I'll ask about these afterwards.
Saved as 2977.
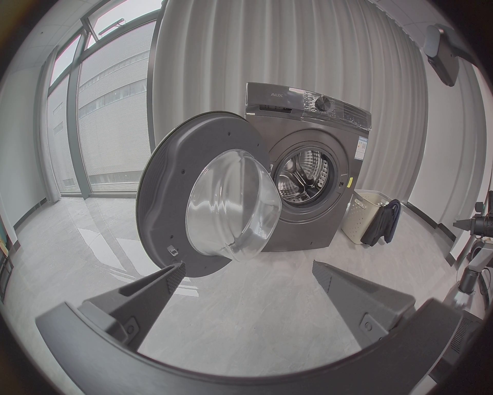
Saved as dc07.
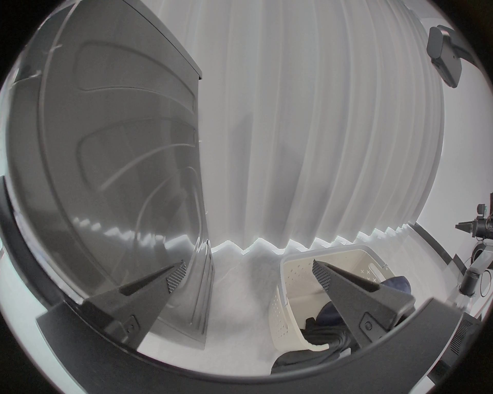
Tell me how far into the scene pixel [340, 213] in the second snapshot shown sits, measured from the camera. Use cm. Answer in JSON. {"value_cm": 72.8}
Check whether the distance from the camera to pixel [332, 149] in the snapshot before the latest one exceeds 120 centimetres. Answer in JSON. {"value": false}
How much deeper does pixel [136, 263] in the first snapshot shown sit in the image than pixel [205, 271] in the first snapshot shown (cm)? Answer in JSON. {"value_cm": 27.3}
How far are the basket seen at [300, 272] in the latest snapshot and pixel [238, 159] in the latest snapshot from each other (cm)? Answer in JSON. {"value_cm": 50.8}
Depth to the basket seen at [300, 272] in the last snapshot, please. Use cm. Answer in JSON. {"value_cm": 40.6}
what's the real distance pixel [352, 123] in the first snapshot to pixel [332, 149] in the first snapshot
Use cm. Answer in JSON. {"value_cm": 15.5}
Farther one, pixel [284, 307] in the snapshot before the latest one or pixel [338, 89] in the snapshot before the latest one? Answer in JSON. {"value": "pixel [338, 89] in the snapshot before the latest one"}
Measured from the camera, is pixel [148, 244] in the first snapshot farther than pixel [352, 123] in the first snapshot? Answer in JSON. {"value": false}
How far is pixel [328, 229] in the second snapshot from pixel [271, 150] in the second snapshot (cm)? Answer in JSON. {"value_cm": 64.9}
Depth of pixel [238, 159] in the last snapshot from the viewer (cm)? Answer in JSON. {"value_cm": 57.3}
